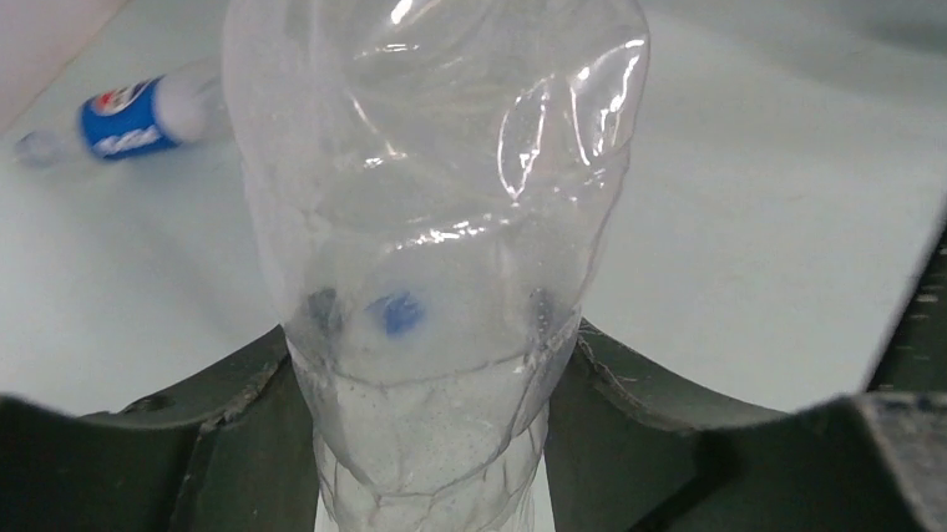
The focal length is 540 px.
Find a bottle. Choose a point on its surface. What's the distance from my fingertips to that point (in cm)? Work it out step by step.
Where the fingertips would meet: pixel (439, 298), depth ≈ 14.9 cm
Bottle: pixel (160, 114), depth ≈ 41.2 cm
Ahead = object depth - fingertip depth = 41.2 - 14.9 = 26.3 cm
Right of the fingertips ≈ -22.1 cm
Down from the fingertips ≈ -11.1 cm
Straight-line distance = sqrt(ahead^2 + right^2 + down^2) = sqrt(26.3^2 + (-22.1)^2 + (-11.1)^2) = 36.1 cm
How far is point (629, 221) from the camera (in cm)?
34.6
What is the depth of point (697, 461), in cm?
5.1
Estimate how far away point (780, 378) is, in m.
0.292
